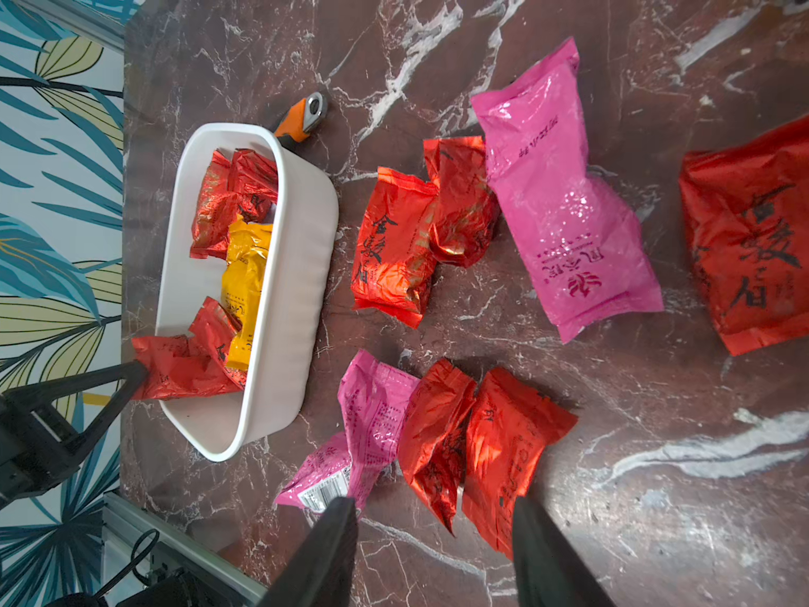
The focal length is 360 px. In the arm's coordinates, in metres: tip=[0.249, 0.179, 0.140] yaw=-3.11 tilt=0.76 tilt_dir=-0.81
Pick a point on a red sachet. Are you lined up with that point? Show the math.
Red sachet: pixel (793, 214)
Where the gripper would land, going straight down: (540, 433)
Error right in the picture ≈ 0.096 m
Error up in the picture ≈ 0.088 m
Picture right, in the arm's axes = (cos(yaw), sin(yaw)) = (cos(-3.11), sin(-3.11)) = (-1.000, -0.032)
Picture up, in the arm's axes = (-sin(yaw), cos(yaw)) = (0.032, -1.000)
Move = error right × picture right + error up × picture up = 0.096 × (-1.000, -0.032) + 0.088 × (0.032, -1.000) = (-0.093, -0.091) m
Goal = tip + move = (0.249, 0.179) + (-0.093, -0.091) = (0.156, 0.088) m
Length of the move = √((-0.093)² + (-0.091)²) = 0.130 m
Lined up (within 0.02 m)? 0.130 ≥ 0.02, so no
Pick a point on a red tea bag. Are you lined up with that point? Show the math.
Red tea bag: pixel (431, 445)
Where the gripper would land, going straight down: (540, 433)
Error right in the picture ≈ -0.055 m
Error up in the picture ≈ -0.009 m
Picture right, in the arm's axes = (cos(yaw), sin(yaw)) = (cos(-3.11), sin(-3.11)) = (-1.000, -0.032)
Picture up, in the arm's axes = (-sin(yaw), cos(yaw)) = (0.032, -1.000)
Move = error right × picture right + error up × picture up = -0.055 × (-1.000, -0.032) + (-0.009) × (0.032, -1.000) = (0.055, 0.011) m
Goal = tip + move = (0.249, 0.179) + (0.055, 0.011) = (0.304, 0.190) m
Length of the move = √(0.055² + 0.011²) = 0.056 m
Lined up (within 0.02 m)? 0.056 ≥ 0.02, so no
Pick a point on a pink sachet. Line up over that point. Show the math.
Pink sachet: pixel (575, 227)
Where the gripper would land, going straight down: (540, 433)
Error right in the picture ≈ 0.022 m
Error up in the picture ≈ 0.092 m
Picture right, in the arm's axes = (cos(yaw), sin(yaw)) = (cos(-3.11), sin(-3.11)) = (-1.000, -0.032)
Picture up, in the arm's axes = (-sin(yaw), cos(yaw)) = (0.032, -1.000)
Move = error right × picture right + error up × picture up = 0.022 × (-1.000, -0.032) + 0.092 × (0.032, -1.000) = (-0.019, -0.093) m
Goal = tip + move = (0.249, 0.179) + (-0.019, -0.093) = (0.230, 0.086) m
Length of the move = √((-0.019)² + (-0.093)²) = 0.095 m
Already lined up (within 0.02 m)? 0.095 ≥ 0.02, so no
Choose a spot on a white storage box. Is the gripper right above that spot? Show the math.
White storage box: pixel (220, 423)
Where the gripper would land, going straight down: (540, 433)
Error right in the picture ≈ -0.291 m
Error up in the picture ≈ -0.027 m (as if seen from straight overhead; perspective puts the point's pixel above the landing spot)
Picture right, in the arm's axes = (cos(yaw), sin(yaw)) = (cos(-3.11), sin(-3.11)) = (-1.000, -0.032)
Picture up, in the arm's axes = (-sin(yaw), cos(yaw)) = (0.032, -1.000)
Move = error right × picture right + error up × picture up = -0.291 × (-1.000, -0.032) + (-0.027) × (0.032, -1.000) = (0.290, 0.036) m
Goal = tip + move = (0.249, 0.179) + (0.290, 0.036) = (0.539, 0.215) m
Length of the move = √(0.290² + 0.036²) = 0.292 m
Lined up (within 0.02 m)? 0.292 ≥ 0.02, so no
